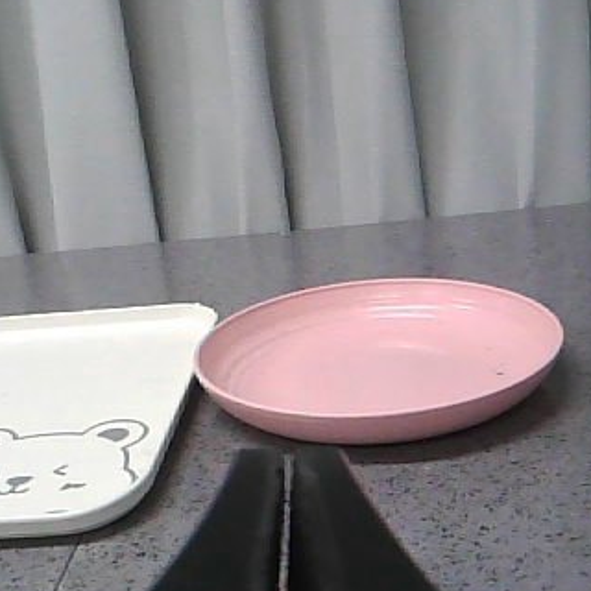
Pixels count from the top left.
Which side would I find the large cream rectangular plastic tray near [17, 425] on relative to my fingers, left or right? left
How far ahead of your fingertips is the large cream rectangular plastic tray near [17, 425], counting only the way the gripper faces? 0.333 metres
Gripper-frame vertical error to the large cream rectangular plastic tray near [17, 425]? 0.175 metres down
